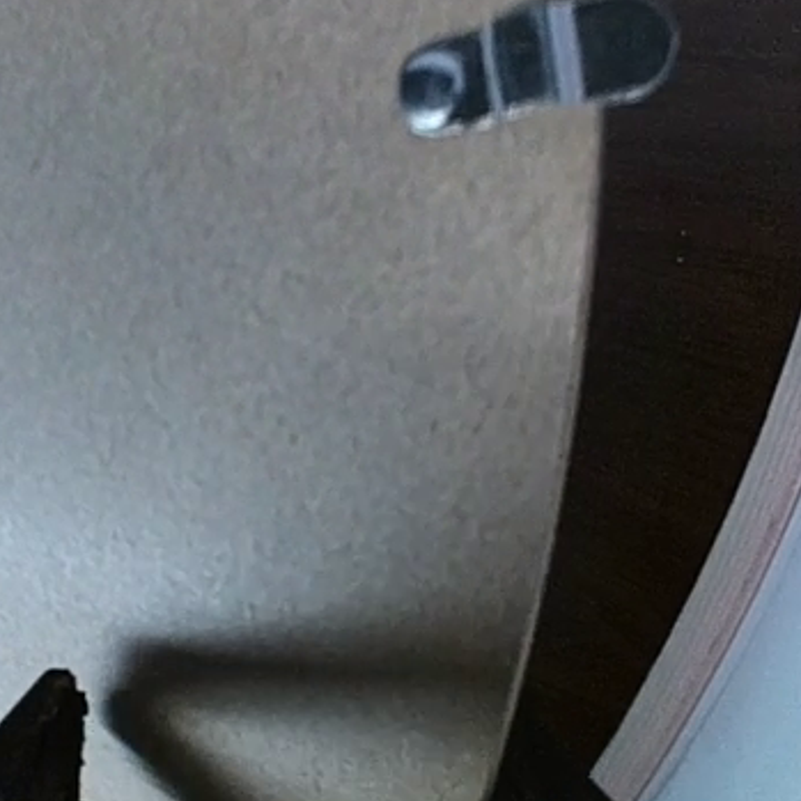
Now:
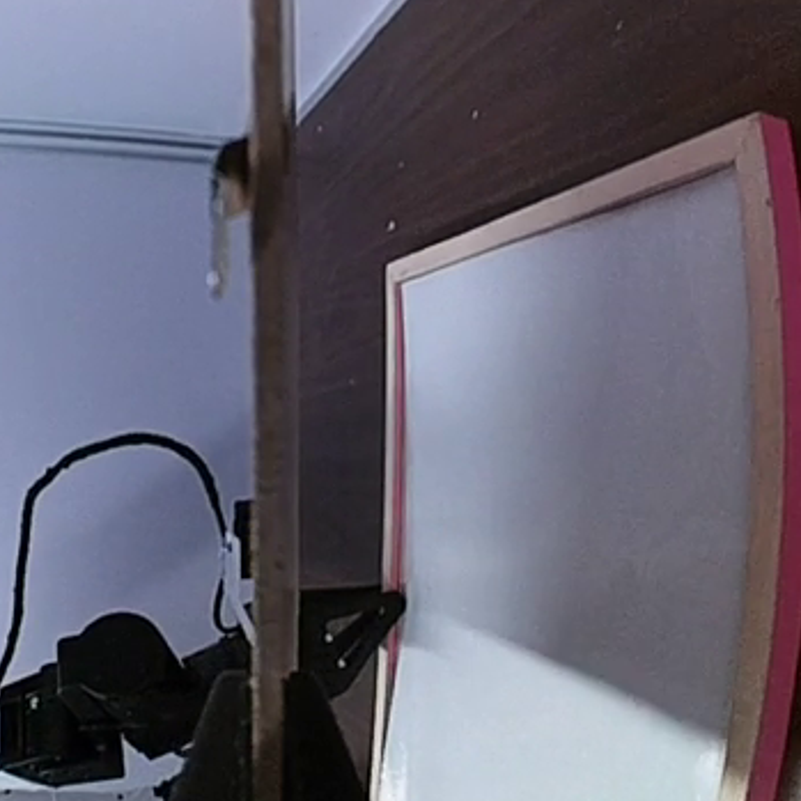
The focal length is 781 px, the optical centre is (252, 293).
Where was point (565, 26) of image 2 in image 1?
out of view
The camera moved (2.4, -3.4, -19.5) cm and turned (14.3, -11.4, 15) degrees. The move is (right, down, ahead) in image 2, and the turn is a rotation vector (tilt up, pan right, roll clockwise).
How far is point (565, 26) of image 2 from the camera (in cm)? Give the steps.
In image 1: out of view, so can't triangulate
Depth by eye ≈ 37.9 cm
